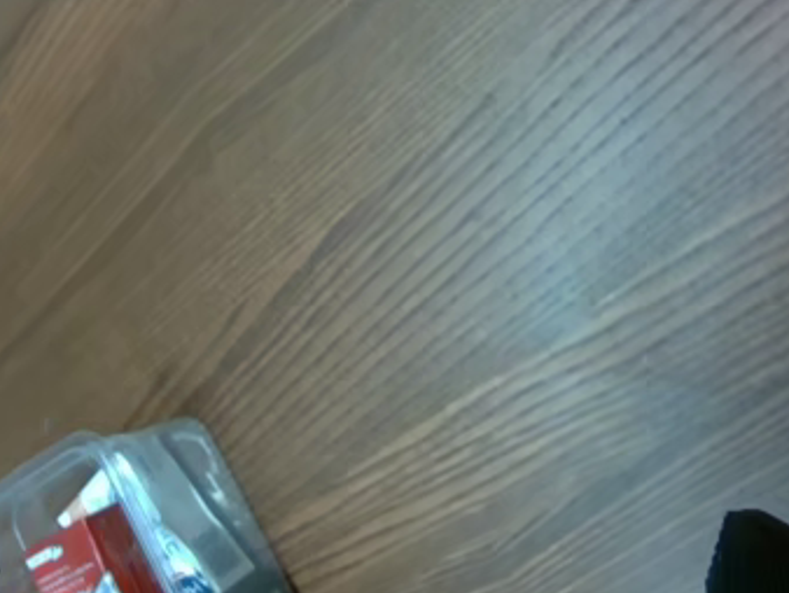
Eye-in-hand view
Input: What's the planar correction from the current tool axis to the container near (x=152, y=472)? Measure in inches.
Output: left by 4 in; down by 9 in
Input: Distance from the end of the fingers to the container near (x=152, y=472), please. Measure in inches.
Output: 15 in
